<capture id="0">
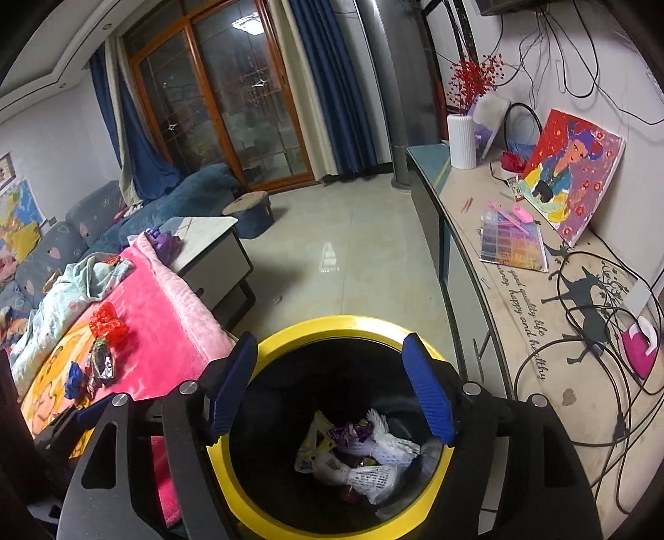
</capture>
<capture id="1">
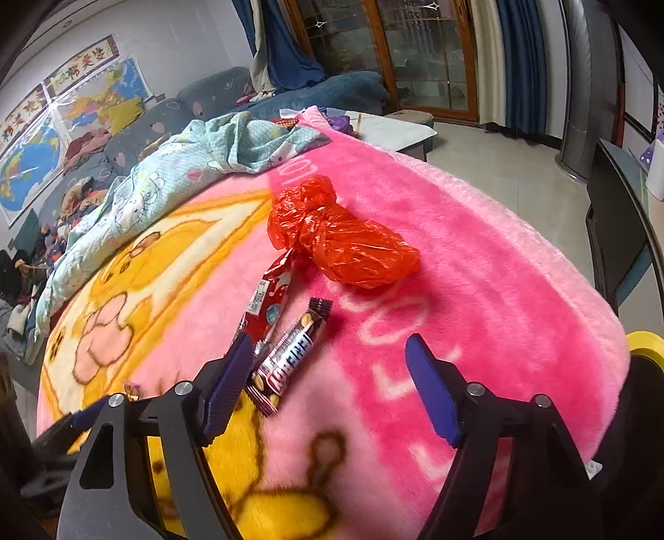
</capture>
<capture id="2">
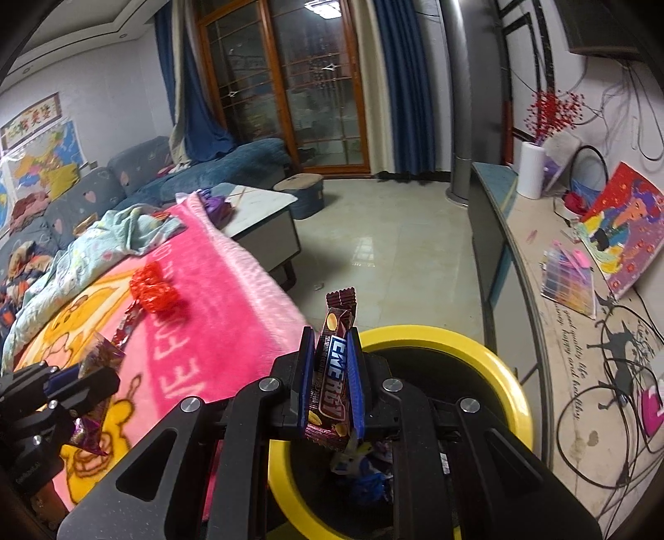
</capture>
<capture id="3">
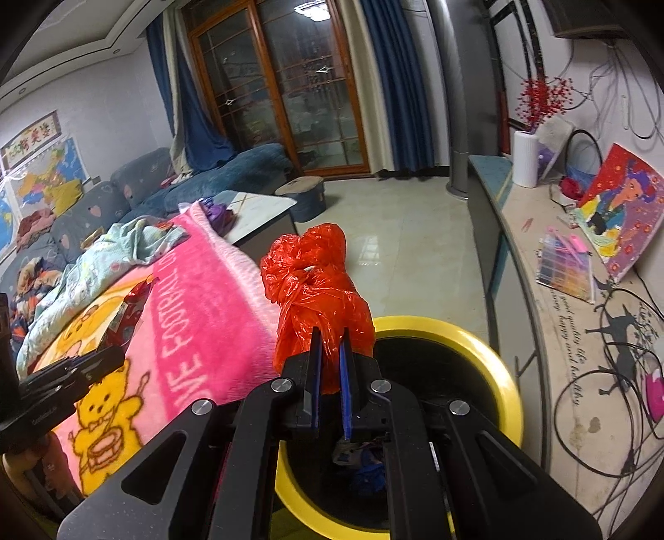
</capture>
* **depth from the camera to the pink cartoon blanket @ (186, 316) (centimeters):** 33.4
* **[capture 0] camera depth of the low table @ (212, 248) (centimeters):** 87.8
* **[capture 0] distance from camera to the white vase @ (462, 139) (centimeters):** 70.3
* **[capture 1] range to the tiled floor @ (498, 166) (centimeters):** 116.9
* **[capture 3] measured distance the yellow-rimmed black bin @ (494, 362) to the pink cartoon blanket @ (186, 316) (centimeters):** 40.9
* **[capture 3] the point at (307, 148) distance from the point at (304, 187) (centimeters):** 106.9
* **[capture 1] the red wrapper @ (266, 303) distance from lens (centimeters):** 17.5
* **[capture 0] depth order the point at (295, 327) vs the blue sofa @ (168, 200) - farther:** blue sofa @ (168, 200)
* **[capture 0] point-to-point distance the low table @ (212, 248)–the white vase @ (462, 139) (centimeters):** 98.5
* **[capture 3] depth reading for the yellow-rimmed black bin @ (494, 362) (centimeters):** 22.5
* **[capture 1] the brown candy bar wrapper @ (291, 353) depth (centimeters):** 14.5
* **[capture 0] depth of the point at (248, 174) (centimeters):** 247.9
